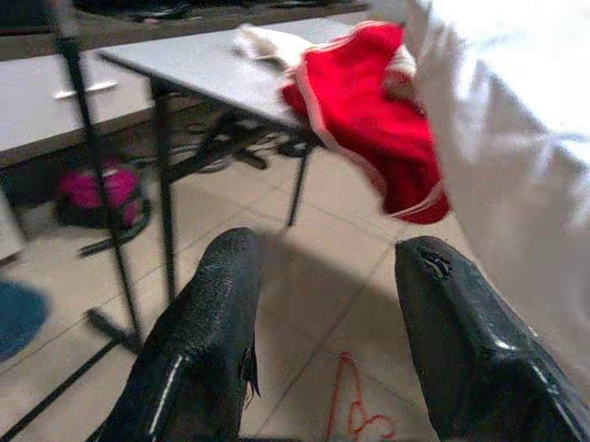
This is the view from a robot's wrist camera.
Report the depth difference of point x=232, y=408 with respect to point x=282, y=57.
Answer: -55.4 cm.
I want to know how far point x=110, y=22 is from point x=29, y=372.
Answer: 99.0 cm.
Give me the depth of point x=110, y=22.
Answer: 113.2 cm.
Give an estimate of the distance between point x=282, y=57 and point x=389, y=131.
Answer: 31.3 cm.
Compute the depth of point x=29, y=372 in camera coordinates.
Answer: 88.6 cm.
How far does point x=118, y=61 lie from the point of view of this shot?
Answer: 57.6 cm.
